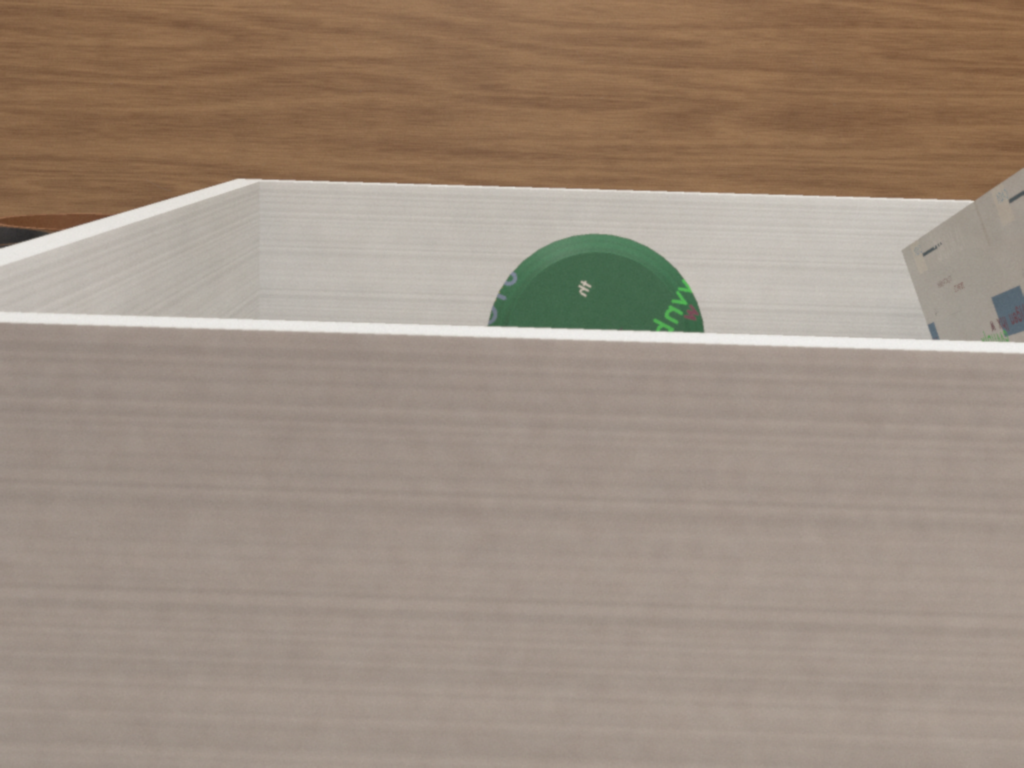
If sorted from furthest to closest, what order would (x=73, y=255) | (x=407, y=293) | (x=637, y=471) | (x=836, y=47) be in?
1. (x=836, y=47)
2. (x=407, y=293)
3. (x=73, y=255)
4. (x=637, y=471)

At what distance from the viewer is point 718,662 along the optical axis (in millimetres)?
258

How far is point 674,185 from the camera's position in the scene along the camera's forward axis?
1.014m

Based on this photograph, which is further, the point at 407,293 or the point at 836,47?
the point at 836,47

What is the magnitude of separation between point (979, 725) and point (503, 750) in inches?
3.07

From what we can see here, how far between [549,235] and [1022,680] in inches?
15.67

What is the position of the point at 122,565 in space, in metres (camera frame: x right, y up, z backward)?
(-0.063, -0.029, -0.257)

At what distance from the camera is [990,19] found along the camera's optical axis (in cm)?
101.7

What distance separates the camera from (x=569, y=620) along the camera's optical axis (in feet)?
0.845

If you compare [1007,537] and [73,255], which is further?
[73,255]

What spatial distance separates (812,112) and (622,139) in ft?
0.406

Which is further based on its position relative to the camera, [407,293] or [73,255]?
[407,293]

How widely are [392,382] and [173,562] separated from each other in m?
0.046

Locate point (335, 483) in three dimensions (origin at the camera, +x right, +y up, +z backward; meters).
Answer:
(-0.028, -0.016, -0.254)

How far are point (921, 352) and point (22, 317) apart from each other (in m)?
0.143

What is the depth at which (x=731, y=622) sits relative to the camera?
25.7 cm

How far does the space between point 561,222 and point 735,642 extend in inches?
15.42

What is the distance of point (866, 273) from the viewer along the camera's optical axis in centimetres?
63.7

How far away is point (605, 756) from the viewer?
0.262 meters

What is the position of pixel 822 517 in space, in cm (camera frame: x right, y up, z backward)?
(5.0, -2.1, -25.4)

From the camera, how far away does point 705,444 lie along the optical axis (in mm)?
252

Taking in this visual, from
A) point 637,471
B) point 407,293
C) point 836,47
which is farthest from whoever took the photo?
point 836,47

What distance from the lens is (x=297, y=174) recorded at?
98.7 cm
